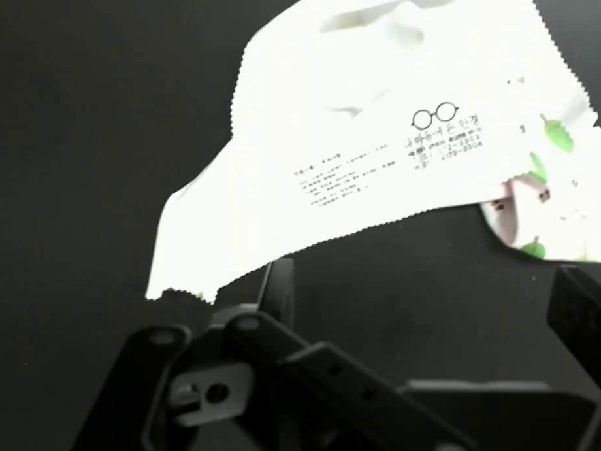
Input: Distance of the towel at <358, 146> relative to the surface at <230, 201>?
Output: Approx. 7.9 centimetres.
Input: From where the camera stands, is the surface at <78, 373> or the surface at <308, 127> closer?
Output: The surface at <308, 127>.
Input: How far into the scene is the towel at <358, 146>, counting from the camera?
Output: Approx. 25.5 centimetres.
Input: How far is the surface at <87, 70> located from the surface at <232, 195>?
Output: Approx. 10.3 centimetres.
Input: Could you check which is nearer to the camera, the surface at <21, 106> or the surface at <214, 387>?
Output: The surface at <214, 387>.
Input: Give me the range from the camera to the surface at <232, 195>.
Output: Approx. 27.5 centimetres.
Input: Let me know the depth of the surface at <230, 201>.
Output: Approx. 27.6 centimetres.
